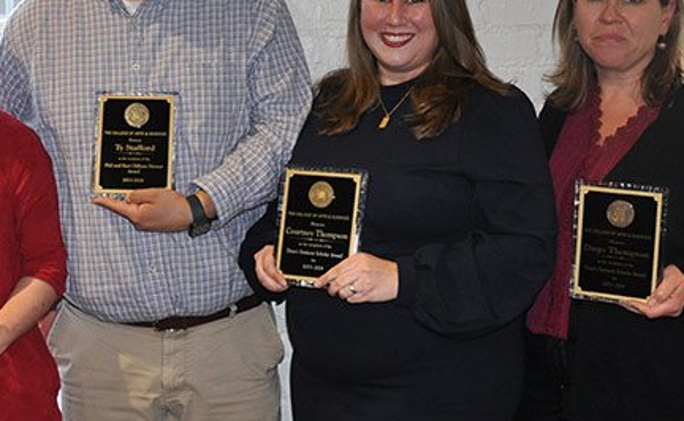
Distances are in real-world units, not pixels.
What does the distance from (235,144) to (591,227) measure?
0.74m

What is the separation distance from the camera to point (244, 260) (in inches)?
103

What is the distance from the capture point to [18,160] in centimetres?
249

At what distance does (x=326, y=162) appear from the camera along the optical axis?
2498mm

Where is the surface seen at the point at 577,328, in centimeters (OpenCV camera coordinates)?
(46, 23, 259)

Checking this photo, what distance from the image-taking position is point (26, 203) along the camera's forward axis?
2490 mm

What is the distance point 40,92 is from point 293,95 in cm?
53

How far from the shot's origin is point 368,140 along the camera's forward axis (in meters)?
2.49

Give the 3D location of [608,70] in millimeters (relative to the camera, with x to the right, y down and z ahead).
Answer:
(536, -284, 2681)

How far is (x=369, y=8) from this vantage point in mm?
2505

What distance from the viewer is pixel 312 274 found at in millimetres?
2399

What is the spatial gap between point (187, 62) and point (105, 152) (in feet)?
0.93

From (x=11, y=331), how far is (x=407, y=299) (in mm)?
768

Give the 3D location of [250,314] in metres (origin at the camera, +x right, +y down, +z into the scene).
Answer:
(-0.20, 0.23, 2.76)

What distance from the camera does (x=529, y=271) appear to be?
2.43 m

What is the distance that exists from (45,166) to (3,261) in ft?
0.70

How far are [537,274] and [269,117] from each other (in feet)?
2.11

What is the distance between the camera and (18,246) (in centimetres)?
251
